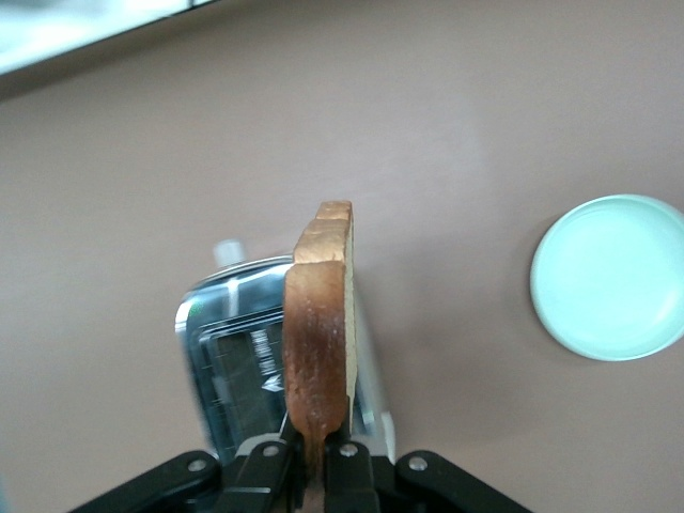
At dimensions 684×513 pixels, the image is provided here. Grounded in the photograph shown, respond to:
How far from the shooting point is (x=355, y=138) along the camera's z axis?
53.5cm

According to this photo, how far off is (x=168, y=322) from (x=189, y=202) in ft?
0.546

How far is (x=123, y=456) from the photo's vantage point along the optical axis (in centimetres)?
58.2

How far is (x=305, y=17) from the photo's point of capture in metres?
0.533

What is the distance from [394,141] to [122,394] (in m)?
0.510

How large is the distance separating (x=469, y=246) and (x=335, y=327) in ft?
1.442

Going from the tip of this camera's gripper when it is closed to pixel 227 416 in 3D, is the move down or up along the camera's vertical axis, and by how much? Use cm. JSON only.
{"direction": "down", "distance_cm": 7.8}

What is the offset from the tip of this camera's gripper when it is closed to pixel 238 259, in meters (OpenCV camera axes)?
(-0.096, -0.064, 0.250)

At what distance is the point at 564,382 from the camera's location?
524 millimetres

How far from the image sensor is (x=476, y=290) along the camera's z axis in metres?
0.529

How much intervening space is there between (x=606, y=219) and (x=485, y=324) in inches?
7.68

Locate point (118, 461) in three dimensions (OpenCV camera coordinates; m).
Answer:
(-0.322, 0.284, 0.582)

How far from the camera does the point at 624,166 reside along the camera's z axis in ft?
1.663

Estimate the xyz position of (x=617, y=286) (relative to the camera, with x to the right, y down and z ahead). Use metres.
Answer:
(0.336, 0.032, 0.508)

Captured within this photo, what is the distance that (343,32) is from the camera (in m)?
0.530

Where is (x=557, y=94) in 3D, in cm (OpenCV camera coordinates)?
(26.3, -20.7, 51.0)

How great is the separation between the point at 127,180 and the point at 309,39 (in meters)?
0.309

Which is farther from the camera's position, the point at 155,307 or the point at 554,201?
the point at 155,307

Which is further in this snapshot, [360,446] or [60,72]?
[60,72]

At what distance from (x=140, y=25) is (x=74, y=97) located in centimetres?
13.6

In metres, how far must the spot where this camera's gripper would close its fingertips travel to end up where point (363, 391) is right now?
0.214

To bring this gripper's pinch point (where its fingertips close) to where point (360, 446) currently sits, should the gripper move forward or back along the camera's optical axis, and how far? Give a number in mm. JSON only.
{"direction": "back", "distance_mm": 43}

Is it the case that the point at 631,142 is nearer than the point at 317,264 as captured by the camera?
No

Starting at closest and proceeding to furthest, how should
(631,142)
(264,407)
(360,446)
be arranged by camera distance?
(360,446) < (264,407) < (631,142)

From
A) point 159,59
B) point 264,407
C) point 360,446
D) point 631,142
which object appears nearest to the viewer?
point 360,446

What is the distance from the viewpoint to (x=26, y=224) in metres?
0.579

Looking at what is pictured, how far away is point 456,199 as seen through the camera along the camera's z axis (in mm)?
527
